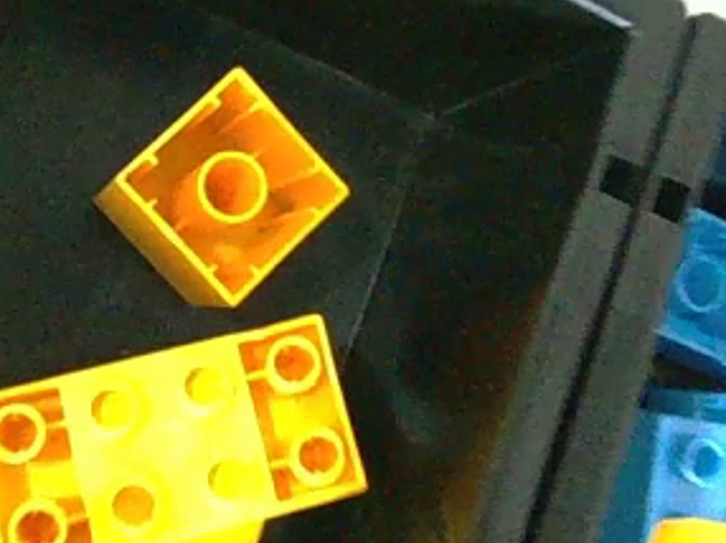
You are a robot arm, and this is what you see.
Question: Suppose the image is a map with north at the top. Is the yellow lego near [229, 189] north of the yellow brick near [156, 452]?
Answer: yes

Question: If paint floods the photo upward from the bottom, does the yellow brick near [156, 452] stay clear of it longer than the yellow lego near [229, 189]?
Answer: no

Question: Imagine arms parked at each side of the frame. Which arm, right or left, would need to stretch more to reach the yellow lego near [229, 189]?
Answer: right

